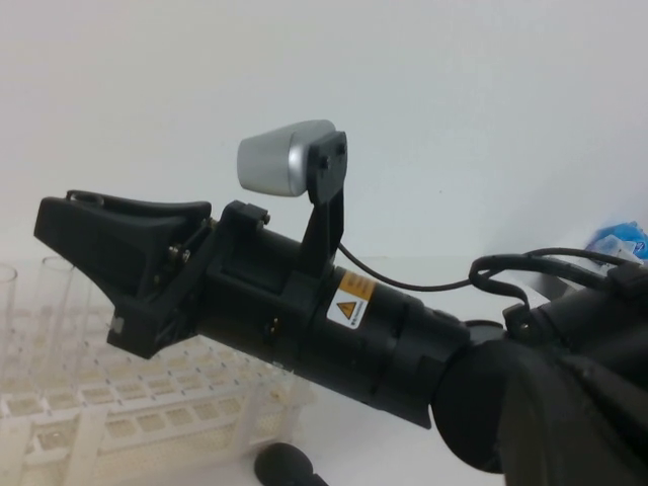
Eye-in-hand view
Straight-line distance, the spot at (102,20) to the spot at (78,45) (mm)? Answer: It's about 25 mm.
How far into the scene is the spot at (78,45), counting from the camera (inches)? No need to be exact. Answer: The camera is 17 in from the spot at (78,45).
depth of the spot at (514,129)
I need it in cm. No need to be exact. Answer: About 70 cm from the camera.
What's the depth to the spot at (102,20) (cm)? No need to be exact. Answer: It's about 44 cm away.
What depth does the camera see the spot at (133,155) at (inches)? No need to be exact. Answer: That's 20 in.
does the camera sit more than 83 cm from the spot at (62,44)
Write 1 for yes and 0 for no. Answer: 0
